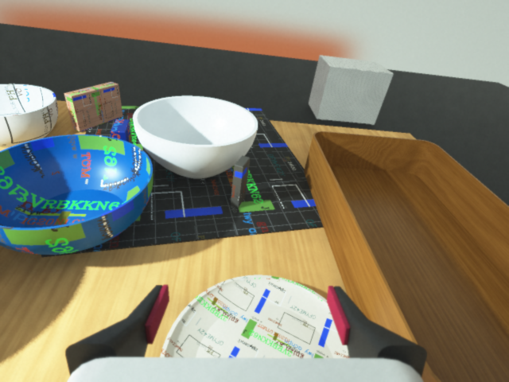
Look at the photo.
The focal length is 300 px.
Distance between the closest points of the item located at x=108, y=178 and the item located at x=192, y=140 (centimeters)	0.9 centimetres
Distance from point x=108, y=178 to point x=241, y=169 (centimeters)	16.0 centimetres
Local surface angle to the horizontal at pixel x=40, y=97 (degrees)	83°
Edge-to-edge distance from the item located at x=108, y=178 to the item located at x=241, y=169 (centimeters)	8.5 centimetres
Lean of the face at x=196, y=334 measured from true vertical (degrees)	74°
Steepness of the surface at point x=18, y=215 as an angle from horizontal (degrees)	37°
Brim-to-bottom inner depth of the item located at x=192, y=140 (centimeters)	7.1 centimetres
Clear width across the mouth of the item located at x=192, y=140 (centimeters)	14.5 centimetres
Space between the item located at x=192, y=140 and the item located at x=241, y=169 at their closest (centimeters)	0.7 centimetres
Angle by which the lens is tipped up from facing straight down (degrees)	54°
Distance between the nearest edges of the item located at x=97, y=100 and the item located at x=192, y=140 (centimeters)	12.1 centimetres
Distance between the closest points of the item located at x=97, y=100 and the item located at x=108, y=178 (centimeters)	12.9 centimetres
